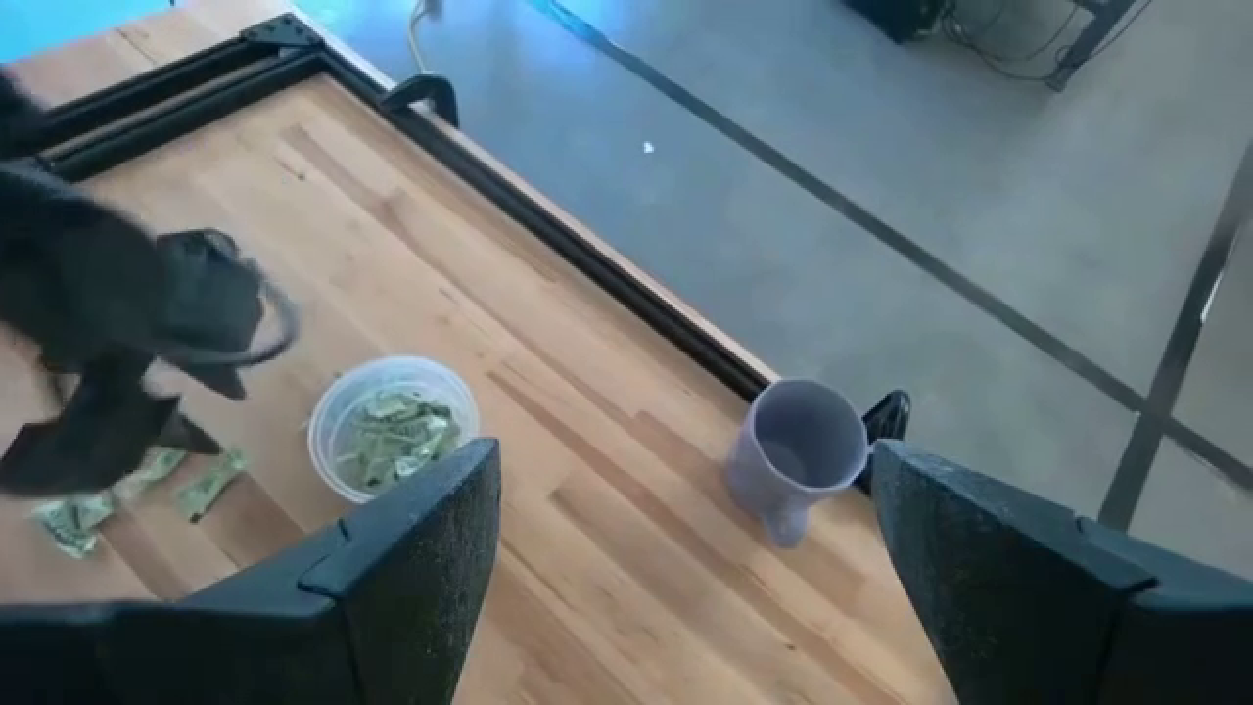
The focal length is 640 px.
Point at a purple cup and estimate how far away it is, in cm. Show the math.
Pixel: (795, 455)
Edges: (742, 508), (844, 397)
Size in the image = sqrt((844 - 742)^2 + (508 - 397)^2) = 151 px
Real size: about 11.7 cm
Depth = focal length * real size / size in the image = 640 * 11.7 / 151 = 49.6 cm
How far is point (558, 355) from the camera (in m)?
0.564
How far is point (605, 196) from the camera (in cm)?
182.0
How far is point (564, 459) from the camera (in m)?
0.516
